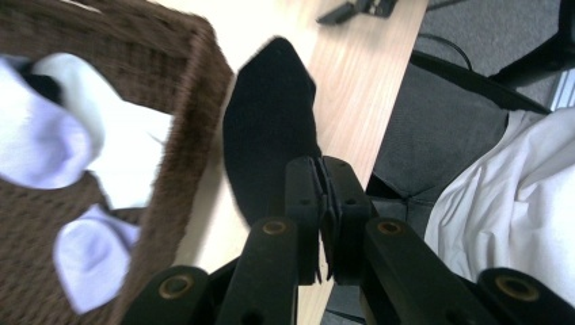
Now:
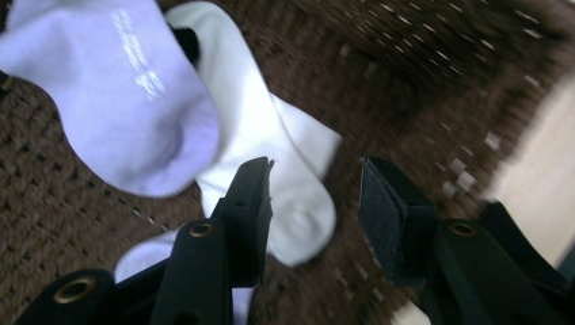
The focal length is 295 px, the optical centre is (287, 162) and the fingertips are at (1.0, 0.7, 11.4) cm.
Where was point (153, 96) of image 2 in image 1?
[25, 121]
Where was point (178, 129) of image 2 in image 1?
[58, 139]
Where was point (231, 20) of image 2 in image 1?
[83, 61]
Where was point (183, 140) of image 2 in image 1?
[66, 145]
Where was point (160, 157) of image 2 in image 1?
[52, 160]
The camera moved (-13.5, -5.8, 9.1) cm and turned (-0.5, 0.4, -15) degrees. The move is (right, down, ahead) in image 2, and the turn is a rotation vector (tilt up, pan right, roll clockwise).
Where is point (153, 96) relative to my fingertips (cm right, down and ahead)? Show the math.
In image 1: (25, 121)
Lens distortion: small
Without the rotation = (25, 121) rotated by (0.5, -0.4, 15) degrees = (41, 51)
Parallax in x = 41 − 153 = -112 px
Pixels from centre = 41 − 287 = -246 px
Depth = (focal length × move right − pixels from centre × move ahead) / parallax = (295 × (-13.5) − (-246) × 9.1) / (-112) = (-3982.5 − (-2238.6)) / (-112) = -1743.9 / (-112) = 15.6 cm
Right of the camera = (x − centre x) × depth / focal length = (153 − 287) × 15.6 / 295 = -7.1 cm
Down from the camera = (y − centre y) × depth / focal length = (96 − 162) × 15.6 / 295 = -3.5 cm
From the fingertips = (right, down, depth) − fingertips = (-7.1, -3.5, 15.6) − (1.0, 0.7, 11.4) = (-8.1, -4.2, 4.2) cm
Between the fingers? no
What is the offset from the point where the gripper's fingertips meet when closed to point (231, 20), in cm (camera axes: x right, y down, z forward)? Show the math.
In image 1: (83, 61)
Lens distortion: small
Without the rotation = (83, 61) rotated by (0.5, -0.4, 15) degrees = (113, 8)
Parallax in x = 113 − 231 = -118 px
Pixels from centre = 113 − 287 = -174 px
Depth = (focal length × move right − pixels from centre × move ahead) / parallax = (295 × (-13.5) − (-174) × 9.1) / (-118) = (-3982.5 − (-1583.4)) / (-118) = -2399.1 / (-118) = 20.3 cm
Right of the camera = (x − centre x) × depth / focal length = (231 − 287) × 20.3 / 295 = -3.9 cm
Down from the camera = (y − centre y) × depth / focal length = (20 − 162) × 20.3 / 295 = -9.8 cm
From the fingertips = (right, down, depth) − fingertips = (-3.9, -9.8, 20.3) − (1.0, 0.7, 11.4) = (-4.9, -10.5, 8.9) cm
Between the fingers? no
